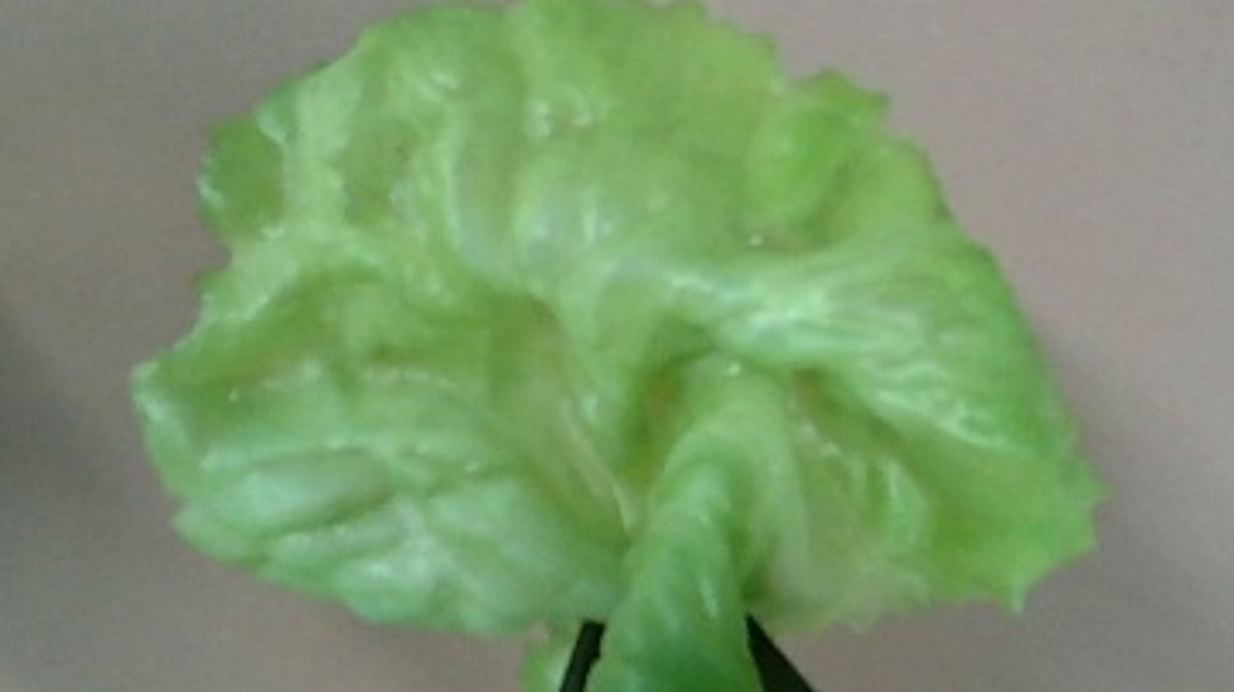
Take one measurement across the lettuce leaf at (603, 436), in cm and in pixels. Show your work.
Real size ≈ 7.8 cm
Edges: (409, 625), (908, 140)
Size in the image = √((908 − 409)² + (625 − 140)²) = 696 px
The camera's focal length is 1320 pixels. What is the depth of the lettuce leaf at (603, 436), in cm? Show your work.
Distance from the camera = focal length × real size / size in the image = 1320 × 7.8 / 696 = 14.8 cm
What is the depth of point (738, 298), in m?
0.144
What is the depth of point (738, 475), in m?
0.143
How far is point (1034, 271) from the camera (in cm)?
24.2
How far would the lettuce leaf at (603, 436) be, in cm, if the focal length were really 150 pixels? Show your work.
Distance from the camera = focal length × real size / size in the image = 150 × 7.8 / 696 = 1.7 cm
